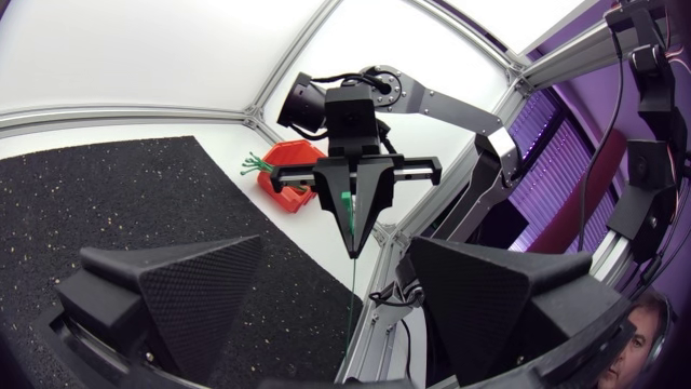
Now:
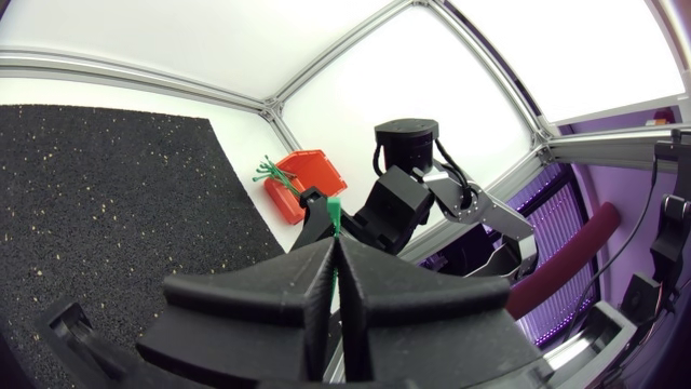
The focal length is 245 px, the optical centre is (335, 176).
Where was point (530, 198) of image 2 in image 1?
[533, 143]
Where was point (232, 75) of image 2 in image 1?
[207, 92]
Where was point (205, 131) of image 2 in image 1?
[192, 146]
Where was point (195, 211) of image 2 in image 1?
[193, 211]
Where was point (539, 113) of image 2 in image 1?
[505, 49]
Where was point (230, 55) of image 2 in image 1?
[200, 75]
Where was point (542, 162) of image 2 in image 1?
[523, 95]
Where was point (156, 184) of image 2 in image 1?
[153, 195]
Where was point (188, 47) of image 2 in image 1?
[160, 76]
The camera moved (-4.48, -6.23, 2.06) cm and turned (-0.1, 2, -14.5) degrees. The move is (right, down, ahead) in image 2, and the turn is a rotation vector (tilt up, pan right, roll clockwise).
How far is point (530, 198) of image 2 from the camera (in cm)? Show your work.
Match in image 1: (533, 143)
Lens distortion: too large to triangulate
Depth by eye ≈ 205.5 cm
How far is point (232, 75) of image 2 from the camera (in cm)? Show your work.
Match in image 1: (207, 92)
Lens distortion: too large to triangulate
Depth by eye ≈ 63.1 cm
